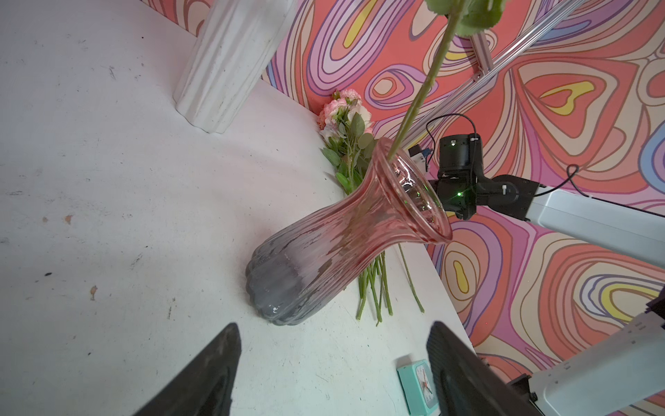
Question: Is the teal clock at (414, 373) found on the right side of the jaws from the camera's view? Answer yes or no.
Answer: yes

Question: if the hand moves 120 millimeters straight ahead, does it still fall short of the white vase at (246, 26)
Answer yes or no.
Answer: yes

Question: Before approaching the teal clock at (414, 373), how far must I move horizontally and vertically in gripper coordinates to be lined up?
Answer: right by 5.1 inches and down by 11.9 inches

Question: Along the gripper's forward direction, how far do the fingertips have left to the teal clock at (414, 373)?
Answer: 6.1 inches

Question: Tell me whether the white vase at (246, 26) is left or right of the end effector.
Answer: left

